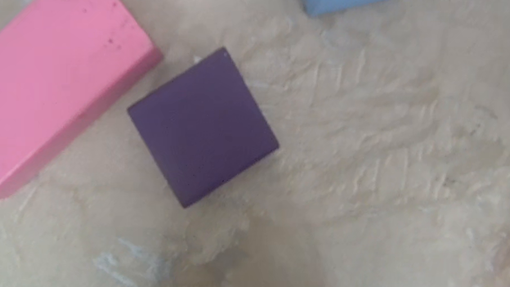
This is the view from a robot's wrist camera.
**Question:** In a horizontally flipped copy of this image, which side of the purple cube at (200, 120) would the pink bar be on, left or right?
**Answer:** Right.

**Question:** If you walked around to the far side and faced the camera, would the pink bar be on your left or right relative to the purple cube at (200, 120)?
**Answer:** Right.

